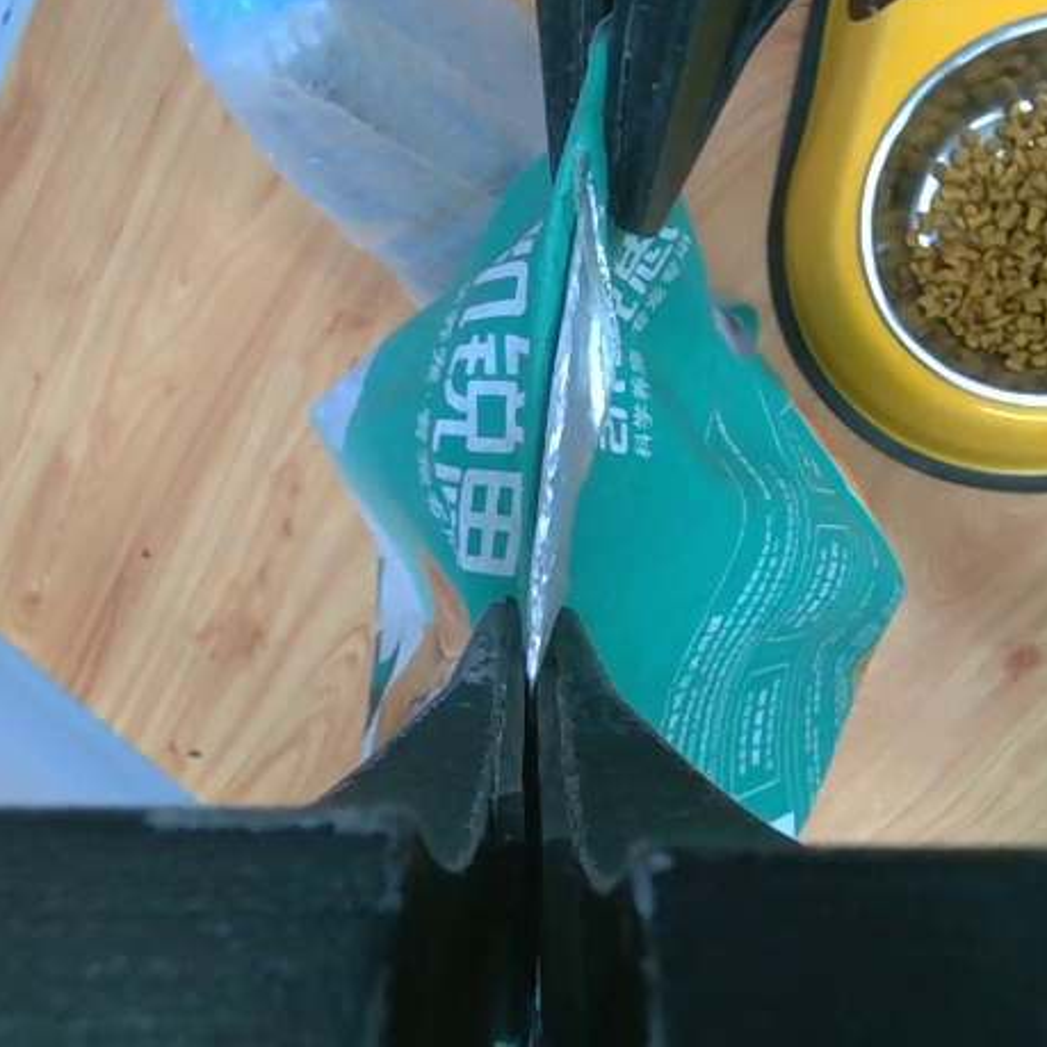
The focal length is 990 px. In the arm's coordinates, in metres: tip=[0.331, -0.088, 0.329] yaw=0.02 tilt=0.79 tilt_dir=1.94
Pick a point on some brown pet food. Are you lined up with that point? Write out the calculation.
Brown pet food: pixel (1045, 247)
Spot straight below the gripper: (760, 447)
Error right in the image ≈ 0.108 m
Error up in the image ≈ 0.084 m
Image right, in the arm's axes = (cos(yaw), sin(yaw)) = (cos(0.02), sin(0.02)) = (1.000, 0.020)
Image up, in the arm's axes = (-sin(yaw), cos(yaw)) = (-0.020, 1.000)
Move = error right × image right + error up × image up = 0.108 × (1.000, 0.020) + 0.084 × (-0.020, 1.000) = (0.106, 0.086) m
Target = tip + move = (0.331, -0.088) + (0.106, 0.086) = (0.437, -0.002) m
Distance to move = √(0.106² + 0.086²) = 0.136 m
Lined up (within 0.02 m)? 0.136 ≥ 0.02, so no
